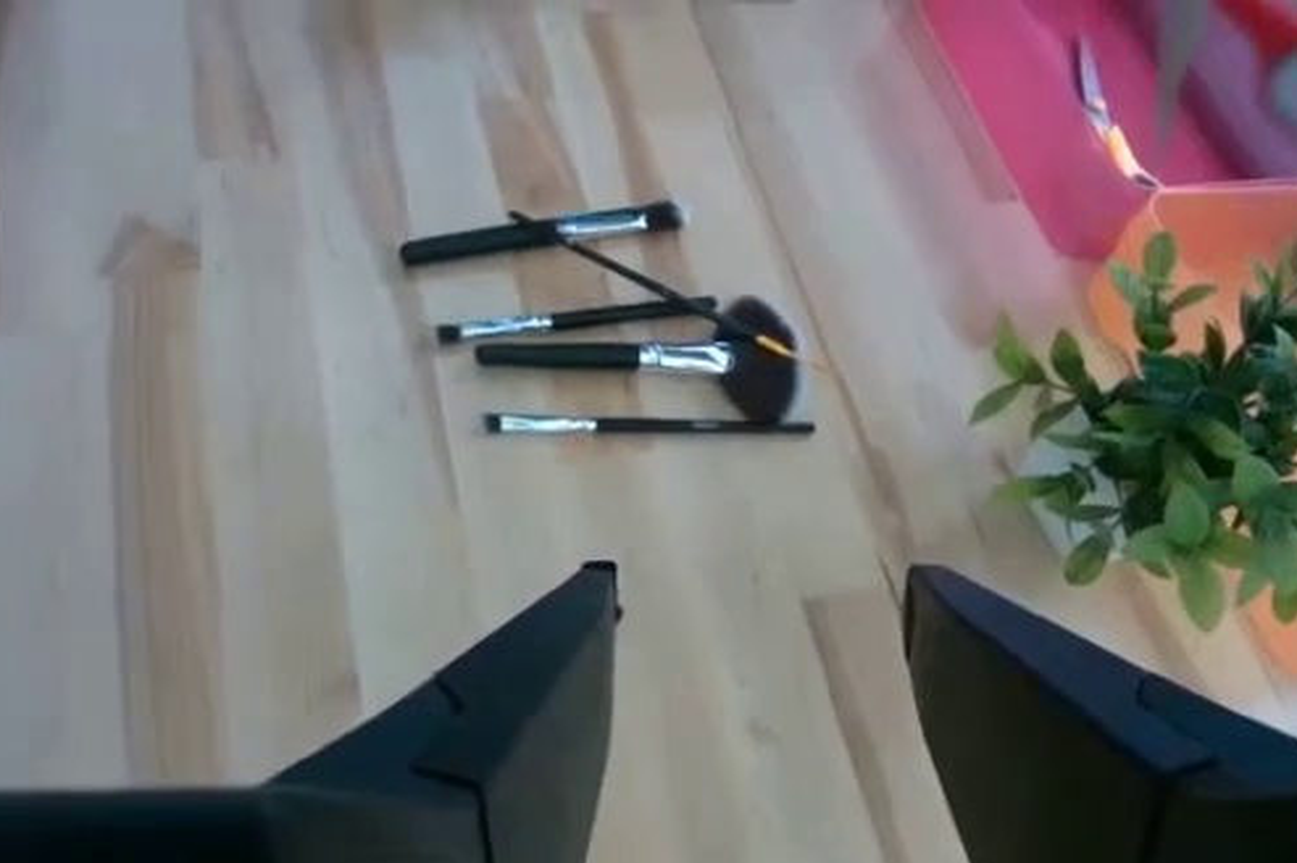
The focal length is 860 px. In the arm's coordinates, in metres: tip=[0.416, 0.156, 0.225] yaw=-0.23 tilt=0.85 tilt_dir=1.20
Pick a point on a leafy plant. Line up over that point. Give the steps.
Leafy plant: pixel (1224, 435)
Going straight down, the gripper lands at: (621, 813)
Gap right in the picture ~ 0.188 m
Gap up in the picture ~ 0.110 m
Picture right, in the arm's axes = (cos(yaw), sin(yaw)) = (cos(-0.23), sin(-0.23)) = (0.974, -0.228)
Picture up, in the arm's axes = (-sin(yaw), cos(yaw)) = (0.228, 0.974)
Move = gap right * picture right + gap up * picture up = 0.188 * (0.974, -0.228) + 0.110 * (0.228, 0.974) = (0.208, 0.064) m
New position = tip + move = (0.416, 0.156) + (0.208, 0.064) = (0.624, 0.220) m
Distance to move = sqrt(0.208**2 + 0.064**2) = 0.218 m
Lined up before moving (within 0.02 m)? 0.218 >= 0.02, so no
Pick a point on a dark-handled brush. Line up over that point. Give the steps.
Dark-handled brush: pixel (593, 317)
Going straight down, the gripper lands at: (621, 813)
Gap right in the picture ~ -0.024 m
Gap up in the picture ~ 0.214 m
Picture right, in the arm's axes = (cos(yaw), sin(yaw)) = (cos(-0.23), sin(-0.23)) = (0.974, -0.228)
Picture up, in the arm's axes = (-sin(yaw), cos(yaw)) = (0.228, 0.974)
Move = gap right * picture right + gap up * picture up = -0.024 * (0.974, -0.228) + 0.214 * (0.228, 0.974) = (0.025, 0.214) m
New position = tip + move = (0.416, 0.156) + (0.025, 0.214) = (0.441, 0.370) m
Distance to move = sqrt(0.025**2 + 0.214**2) = 0.215 m
Lined up before moving (within 0.02 m)? 0.215 >= 0.02, so no
